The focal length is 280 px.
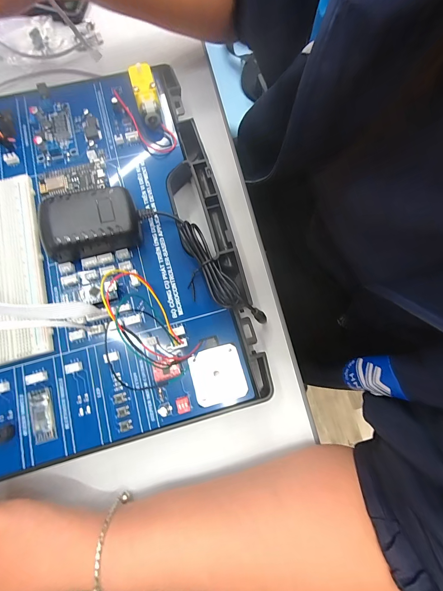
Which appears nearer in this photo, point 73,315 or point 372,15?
point 372,15

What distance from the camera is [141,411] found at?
22.3cm

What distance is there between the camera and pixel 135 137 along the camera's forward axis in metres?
0.26

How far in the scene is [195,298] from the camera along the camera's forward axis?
0.801 feet

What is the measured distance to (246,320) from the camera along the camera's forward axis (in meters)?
0.24

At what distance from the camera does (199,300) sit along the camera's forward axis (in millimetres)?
244

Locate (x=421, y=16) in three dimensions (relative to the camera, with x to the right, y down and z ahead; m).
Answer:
(0.095, -0.134, 0.128)

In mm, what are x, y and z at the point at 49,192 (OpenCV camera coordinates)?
(-156, -94, 232)

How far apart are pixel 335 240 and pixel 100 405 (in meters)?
0.25

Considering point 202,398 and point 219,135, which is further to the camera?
point 219,135

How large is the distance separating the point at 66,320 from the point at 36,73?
1.104 ft

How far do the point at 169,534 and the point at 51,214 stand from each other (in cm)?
24.4

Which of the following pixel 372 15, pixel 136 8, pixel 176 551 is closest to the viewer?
pixel 372 15

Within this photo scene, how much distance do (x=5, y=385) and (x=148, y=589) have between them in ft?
0.56

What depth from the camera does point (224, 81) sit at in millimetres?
647

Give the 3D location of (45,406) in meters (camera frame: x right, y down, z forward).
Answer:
(-0.136, 0.084, 0.211)

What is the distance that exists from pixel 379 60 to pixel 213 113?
22.4 cm

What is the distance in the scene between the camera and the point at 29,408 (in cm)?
21.1

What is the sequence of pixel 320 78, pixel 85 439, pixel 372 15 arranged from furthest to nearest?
pixel 85 439 → pixel 320 78 → pixel 372 15

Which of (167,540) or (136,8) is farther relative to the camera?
(136,8)

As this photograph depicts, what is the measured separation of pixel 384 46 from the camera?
0.470 ft

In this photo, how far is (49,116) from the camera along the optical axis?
258 millimetres

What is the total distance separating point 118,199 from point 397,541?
0.999ft
